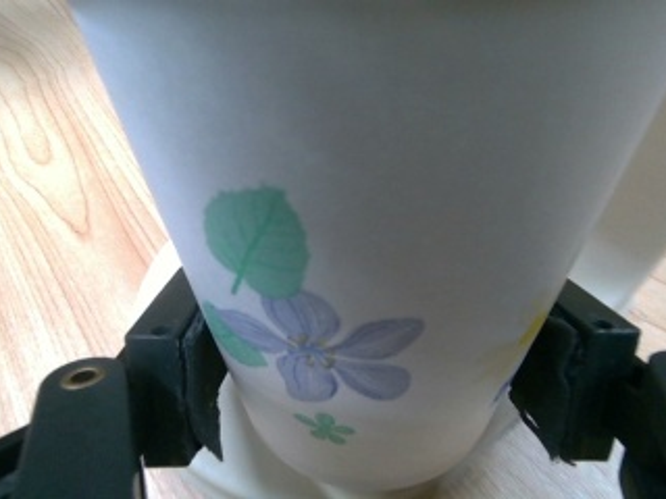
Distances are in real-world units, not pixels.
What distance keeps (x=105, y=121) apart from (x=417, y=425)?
18.2 cm

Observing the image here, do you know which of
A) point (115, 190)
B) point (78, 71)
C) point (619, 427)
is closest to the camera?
point (619, 427)

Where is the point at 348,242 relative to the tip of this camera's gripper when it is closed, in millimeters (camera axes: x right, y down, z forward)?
(-4, -9, -68)

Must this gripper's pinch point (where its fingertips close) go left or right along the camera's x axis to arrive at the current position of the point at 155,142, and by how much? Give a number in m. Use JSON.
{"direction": "left", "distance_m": 0.023}

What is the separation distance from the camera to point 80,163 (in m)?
0.172

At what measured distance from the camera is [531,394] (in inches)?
3.25

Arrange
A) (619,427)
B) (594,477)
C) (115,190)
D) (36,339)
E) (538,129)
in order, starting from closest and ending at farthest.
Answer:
(538,129), (619,427), (594,477), (36,339), (115,190)

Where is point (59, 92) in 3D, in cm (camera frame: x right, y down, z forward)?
(-12.6, -7.3, 20.4)

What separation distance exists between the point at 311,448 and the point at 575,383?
4.3 cm

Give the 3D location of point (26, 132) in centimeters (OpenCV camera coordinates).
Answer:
(-13.0, -5.0, 18.7)

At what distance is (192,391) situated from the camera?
0.233 feet

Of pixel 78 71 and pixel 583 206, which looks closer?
pixel 583 206

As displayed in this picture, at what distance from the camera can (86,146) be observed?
0.179m

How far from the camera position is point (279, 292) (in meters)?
0.051

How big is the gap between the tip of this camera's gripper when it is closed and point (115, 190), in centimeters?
10.3

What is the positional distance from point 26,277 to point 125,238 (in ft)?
0.106

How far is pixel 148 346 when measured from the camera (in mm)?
68

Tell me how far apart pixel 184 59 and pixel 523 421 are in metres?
0.096

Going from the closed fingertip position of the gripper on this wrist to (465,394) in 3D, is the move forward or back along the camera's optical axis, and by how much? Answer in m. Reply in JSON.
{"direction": "back", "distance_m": 0.047}

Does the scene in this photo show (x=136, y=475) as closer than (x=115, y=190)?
Yes

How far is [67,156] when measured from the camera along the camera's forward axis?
0.175 m

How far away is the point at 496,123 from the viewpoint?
0.035 metres

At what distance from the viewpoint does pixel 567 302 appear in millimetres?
78

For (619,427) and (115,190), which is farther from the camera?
(115,190)

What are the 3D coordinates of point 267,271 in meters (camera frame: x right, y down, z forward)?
(-0.007, 0.002, 0.049)

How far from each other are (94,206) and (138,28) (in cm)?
14.1

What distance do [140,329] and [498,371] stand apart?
5.5 cm
